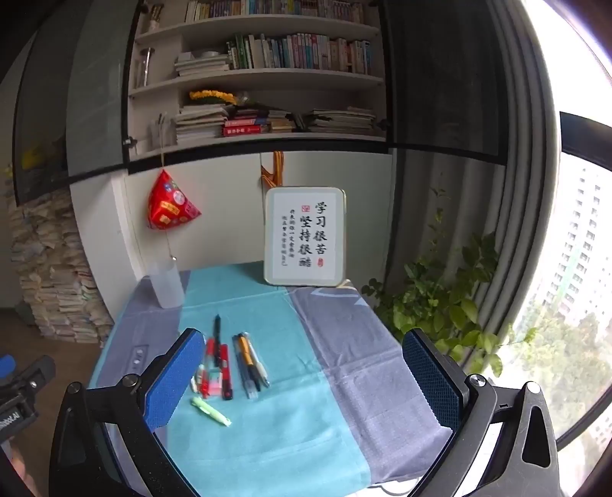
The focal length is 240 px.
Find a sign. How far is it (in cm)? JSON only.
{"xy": [305, 218], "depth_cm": 55.7}
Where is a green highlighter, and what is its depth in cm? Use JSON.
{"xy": [196, 401], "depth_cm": 27.2}
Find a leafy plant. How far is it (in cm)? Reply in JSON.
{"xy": [432, 304], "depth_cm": 58.9}
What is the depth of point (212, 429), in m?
0.243
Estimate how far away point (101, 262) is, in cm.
68.2
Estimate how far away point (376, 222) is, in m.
0.963
